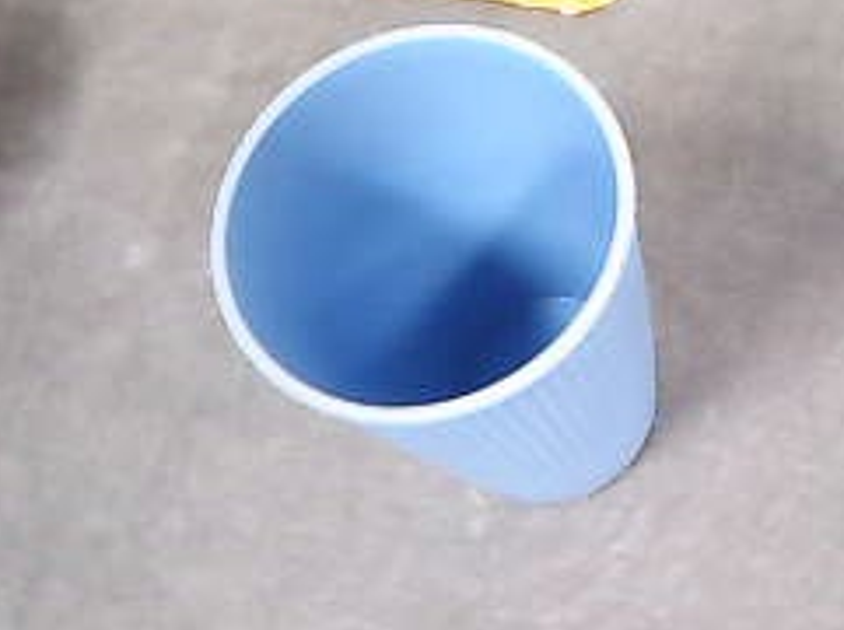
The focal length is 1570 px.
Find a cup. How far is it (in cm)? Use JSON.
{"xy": [422, 253], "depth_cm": 36.7}
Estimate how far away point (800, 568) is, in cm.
37.4
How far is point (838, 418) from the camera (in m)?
0.38
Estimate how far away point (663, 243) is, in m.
0.41
